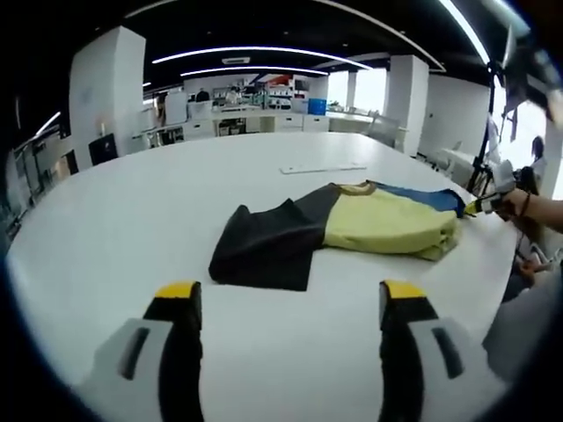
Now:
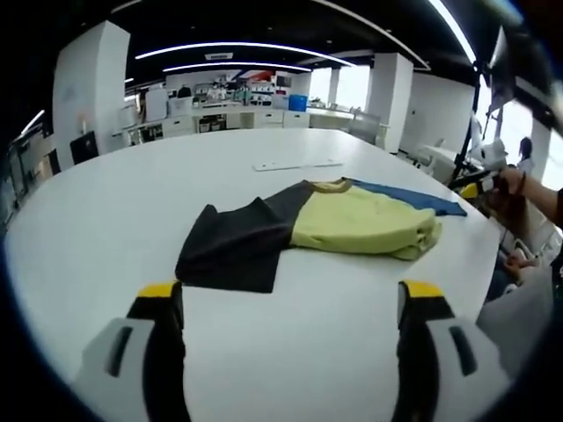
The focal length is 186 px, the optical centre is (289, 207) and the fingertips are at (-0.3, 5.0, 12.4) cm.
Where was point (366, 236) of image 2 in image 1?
[394, 236]
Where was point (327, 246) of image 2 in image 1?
[359, 246]
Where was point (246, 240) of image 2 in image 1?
[280, 240]
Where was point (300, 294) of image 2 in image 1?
[333, 292]
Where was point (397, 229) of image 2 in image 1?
[422, 230]
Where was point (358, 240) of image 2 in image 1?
[387, 240]
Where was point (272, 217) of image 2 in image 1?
[303, 218]
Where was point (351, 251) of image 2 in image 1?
[381, 251]
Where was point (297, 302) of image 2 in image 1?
[331, 300]
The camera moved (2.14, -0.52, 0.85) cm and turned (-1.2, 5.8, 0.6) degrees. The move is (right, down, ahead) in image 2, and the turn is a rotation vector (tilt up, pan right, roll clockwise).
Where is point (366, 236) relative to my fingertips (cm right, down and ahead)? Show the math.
Match in image 1: (394, 236)
Lens distortion: too large to triangulate
Estimated depth ~ 26.0 cm
Right of the camera ~ 11.6 cm
Down from the camera ~ 4.3 cm
Offset = (right, down, depth) - fingertips = (11.6, 4.3, 26.0) - (-0.3, 5.0, 12.4) = (11.9, -0.7, 13.6) cm
Between the fingers? no
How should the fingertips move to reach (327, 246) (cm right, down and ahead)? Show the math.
Match in image 1: (359, 246)
Lens distortion: too large to triangulate
Estimated depth ~ 26.9 cm
Right of the camera ~ 5.7 cm
Down from the camera ~ 5.9 cm
Offset = (right, down, depth) - fingertips = (5.7, 5.9, 26.9) - (-0.3, 5.0, 12.4) = (6.0, 0.9, 14.5) cm
Between the fingers? no
